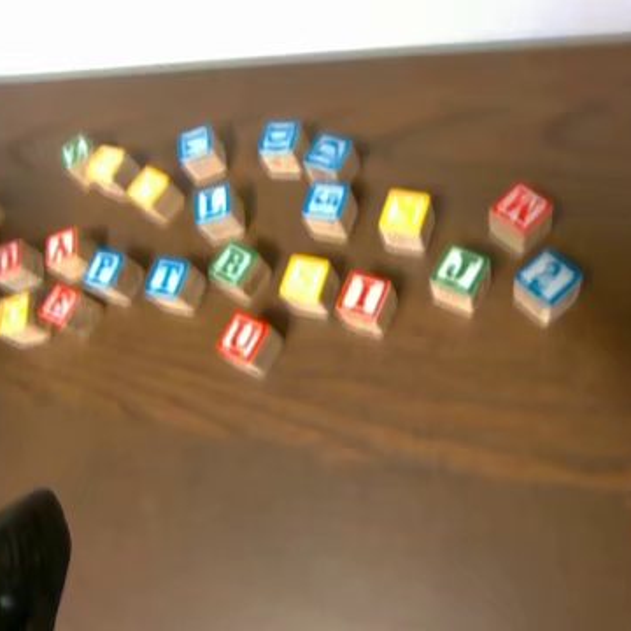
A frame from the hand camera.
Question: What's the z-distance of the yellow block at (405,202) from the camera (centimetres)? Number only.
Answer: 40

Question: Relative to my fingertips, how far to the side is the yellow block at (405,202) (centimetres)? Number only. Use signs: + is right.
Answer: 5

